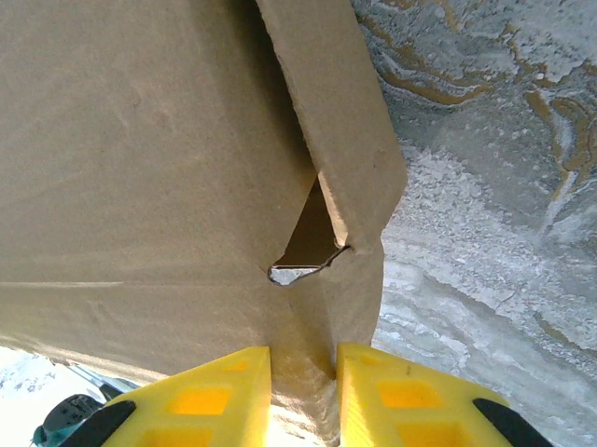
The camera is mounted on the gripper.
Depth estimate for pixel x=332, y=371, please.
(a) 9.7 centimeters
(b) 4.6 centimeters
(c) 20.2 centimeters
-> (a) 9.7 centimeters
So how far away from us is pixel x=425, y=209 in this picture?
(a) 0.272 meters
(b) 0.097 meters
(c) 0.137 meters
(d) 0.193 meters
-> (c) 0.137 meters
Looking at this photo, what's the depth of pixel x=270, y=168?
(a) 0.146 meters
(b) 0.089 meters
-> (b) 0.089 meters
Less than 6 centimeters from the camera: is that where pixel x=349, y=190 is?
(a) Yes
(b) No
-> (b) No
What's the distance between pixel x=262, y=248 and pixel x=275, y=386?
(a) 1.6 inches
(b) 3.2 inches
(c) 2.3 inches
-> (a) 1.6 inches
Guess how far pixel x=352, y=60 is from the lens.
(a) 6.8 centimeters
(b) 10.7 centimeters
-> (b) 10.7 centimeters
